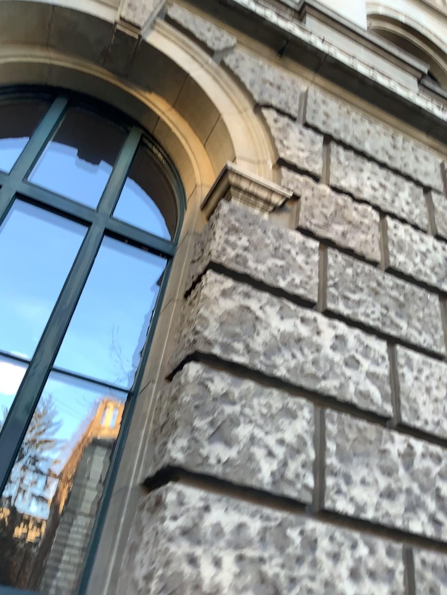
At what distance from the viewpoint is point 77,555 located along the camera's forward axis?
214 centimetres

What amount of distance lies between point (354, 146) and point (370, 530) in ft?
8.44

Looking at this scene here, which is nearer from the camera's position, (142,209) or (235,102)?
(235,102)

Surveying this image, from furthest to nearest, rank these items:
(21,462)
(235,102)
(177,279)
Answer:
(235,102) > (177,279) > (21,462)

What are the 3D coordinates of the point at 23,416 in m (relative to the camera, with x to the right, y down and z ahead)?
(-0.92, 0.58, 2.28)

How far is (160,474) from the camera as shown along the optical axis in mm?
1945

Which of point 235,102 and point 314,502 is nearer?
point 314,502

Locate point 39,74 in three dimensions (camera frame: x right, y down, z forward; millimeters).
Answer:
(-1242, -1476, 3352)

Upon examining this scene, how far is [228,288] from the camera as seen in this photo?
2.40m

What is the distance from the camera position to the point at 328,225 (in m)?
3.00

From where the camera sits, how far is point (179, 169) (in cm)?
352

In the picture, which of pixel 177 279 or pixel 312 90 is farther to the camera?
pixel 312 90

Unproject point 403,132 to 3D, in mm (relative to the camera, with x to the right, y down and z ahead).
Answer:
(1461, -1292, 4008)

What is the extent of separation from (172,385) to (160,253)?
4.26 feet

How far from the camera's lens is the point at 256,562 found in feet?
5.85

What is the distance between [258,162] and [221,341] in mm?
1385

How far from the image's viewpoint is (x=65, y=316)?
2.60 m

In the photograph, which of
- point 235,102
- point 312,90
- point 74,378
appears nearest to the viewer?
point 74,378

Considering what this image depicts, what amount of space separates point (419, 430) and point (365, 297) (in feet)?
2.49

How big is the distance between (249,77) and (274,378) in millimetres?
2298

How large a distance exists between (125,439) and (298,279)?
1.21 meters

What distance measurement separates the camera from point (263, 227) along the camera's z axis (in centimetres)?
272

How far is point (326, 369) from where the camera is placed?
2.40 metres
